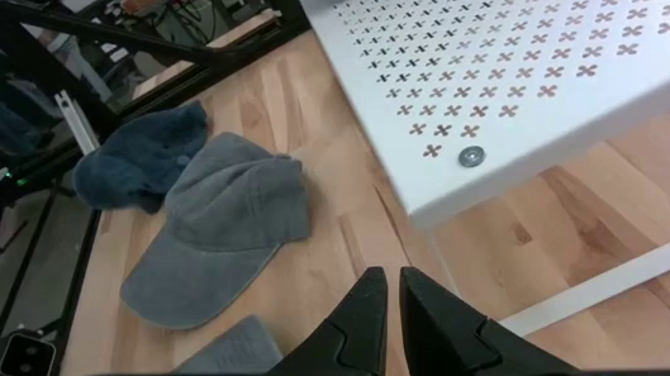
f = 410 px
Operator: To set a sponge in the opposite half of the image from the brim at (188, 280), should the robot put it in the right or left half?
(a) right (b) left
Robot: a
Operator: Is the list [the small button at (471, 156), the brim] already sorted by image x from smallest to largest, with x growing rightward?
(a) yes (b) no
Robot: b
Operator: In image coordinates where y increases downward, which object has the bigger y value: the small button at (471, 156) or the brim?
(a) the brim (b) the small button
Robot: a
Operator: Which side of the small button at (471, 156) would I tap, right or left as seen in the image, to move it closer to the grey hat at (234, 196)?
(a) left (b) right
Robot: b
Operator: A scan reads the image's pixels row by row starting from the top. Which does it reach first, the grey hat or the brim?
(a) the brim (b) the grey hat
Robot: b
